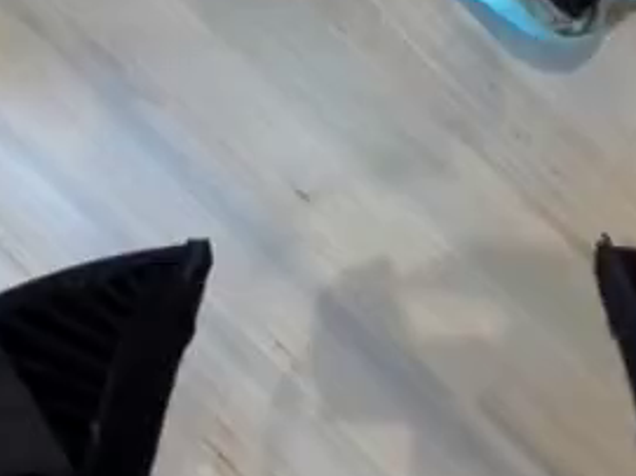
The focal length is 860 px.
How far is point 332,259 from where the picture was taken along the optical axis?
436mm

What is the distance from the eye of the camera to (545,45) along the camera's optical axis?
16.31 inches

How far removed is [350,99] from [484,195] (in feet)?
0.272

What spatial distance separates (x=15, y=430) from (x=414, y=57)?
1.102ft

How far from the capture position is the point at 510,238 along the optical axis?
1.380 feet

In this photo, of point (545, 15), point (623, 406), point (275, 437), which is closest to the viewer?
point (545, 15)

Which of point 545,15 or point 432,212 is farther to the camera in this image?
point 432,212

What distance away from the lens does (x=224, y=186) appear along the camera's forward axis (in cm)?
44.3

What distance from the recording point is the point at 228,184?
44.3 cm

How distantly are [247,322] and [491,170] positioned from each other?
0.477 feet

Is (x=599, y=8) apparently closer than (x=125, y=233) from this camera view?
Yes

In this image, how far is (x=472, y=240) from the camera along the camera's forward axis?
42.4 cm

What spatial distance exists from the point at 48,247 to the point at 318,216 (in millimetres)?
142

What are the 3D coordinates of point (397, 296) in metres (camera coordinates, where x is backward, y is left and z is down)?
(-0.431, -0.040, 0.029)

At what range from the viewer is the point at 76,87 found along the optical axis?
454 mm

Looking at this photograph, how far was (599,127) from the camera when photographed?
0.412 meters

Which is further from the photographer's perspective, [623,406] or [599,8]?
[623,406]

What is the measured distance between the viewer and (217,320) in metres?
0.446

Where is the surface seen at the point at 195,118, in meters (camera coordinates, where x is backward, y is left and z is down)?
(-0.444, 0.062, -0.062)

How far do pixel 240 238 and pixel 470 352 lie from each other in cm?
12.9

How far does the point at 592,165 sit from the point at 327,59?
143 millimetres

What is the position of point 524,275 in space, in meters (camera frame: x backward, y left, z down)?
(-0.420, -0.102, 0.019)

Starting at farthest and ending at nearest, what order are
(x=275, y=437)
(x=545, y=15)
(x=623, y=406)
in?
(x=275, y=437), (x=623, y=406), (x=545, y=15)
